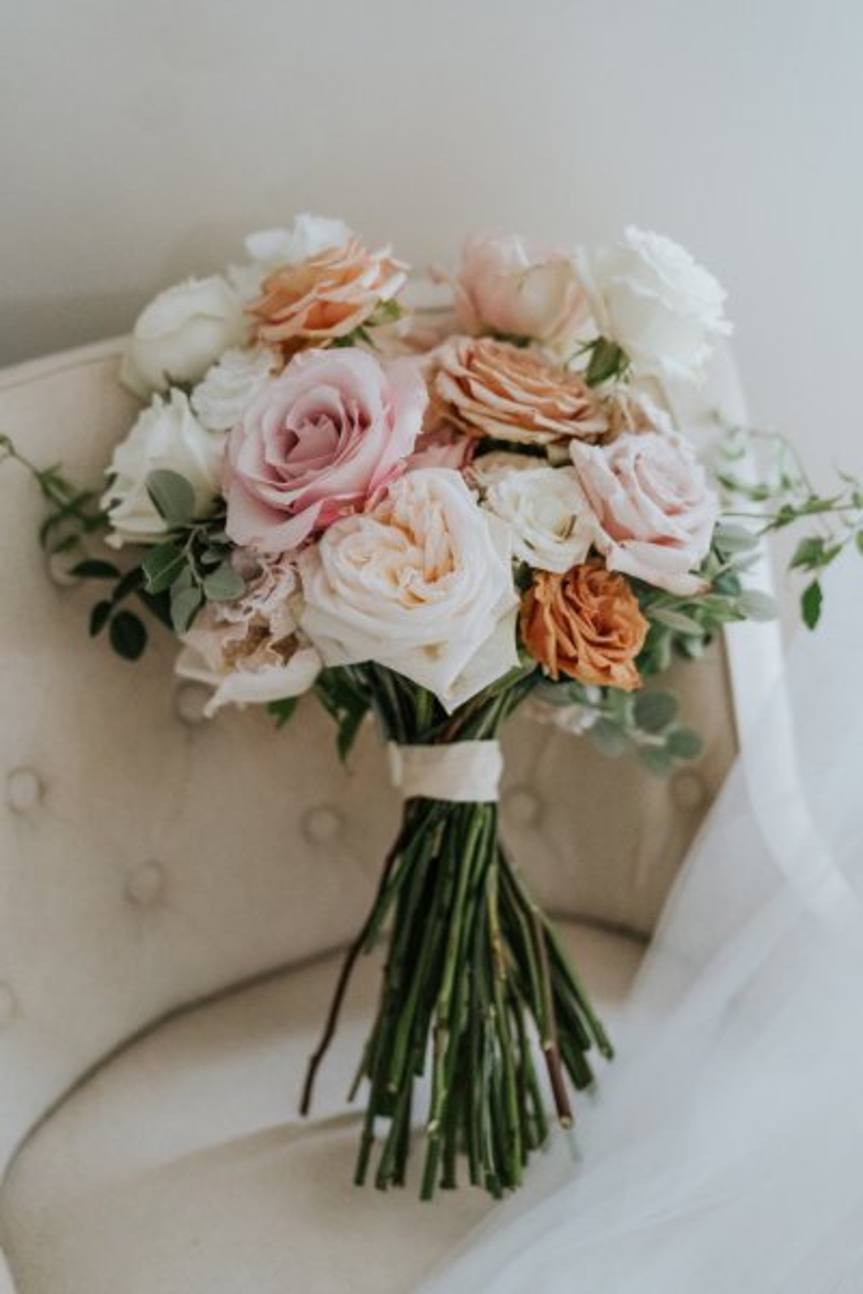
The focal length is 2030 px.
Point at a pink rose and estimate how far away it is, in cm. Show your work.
Pixel: (318, 445)
Edge pixels: (229, 533), (408, 361)
Apparent span = √((408 - 229)² + (533 - 361)²) = 248 px
Real span ≈ 10.6 cm
Distance from the camera = focal length · real span / apparent span = 2030 · 10.6 / 248 = 86.8 cm
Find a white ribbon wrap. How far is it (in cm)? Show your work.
Pixel: (449, 771)
Edge pixels: (391, 768), (501, 773)
Apparent span = √((501 - 391)² + (773 - 768)²) = 110 px
Real span ≈ 5.2 cm
Distance from the camera = focal length · real span / apparent span = 2030 · 5.2 / 110 = 96.0 cm
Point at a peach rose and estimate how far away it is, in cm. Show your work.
Pixel: (512, 393)
Edge pixels: (434, 367), (605, 425)
Apparent span = √((605 - 434)² + (425 - 367)²) = 181 px
Real span ≈ 8.0 cm
Distance from the camera = focal length · real span / apparent span = 2030 · 8.0 / 181 = 89.7 cm
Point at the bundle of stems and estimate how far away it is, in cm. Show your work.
Pixel: (462, 978)
Edge pixels: (428, 693), (475, 1185)
Apparent span = √((475 - 428)² + (1185 - 693)²) = 494 px
Real span ≈ 23.8 cm
Distance from the camera = focal length · real span / apparent span = 2030 · 23.8 / 494 = 97.8 cm
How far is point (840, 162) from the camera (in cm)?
112.2
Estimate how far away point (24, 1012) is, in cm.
101.3
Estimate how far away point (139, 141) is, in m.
1.080
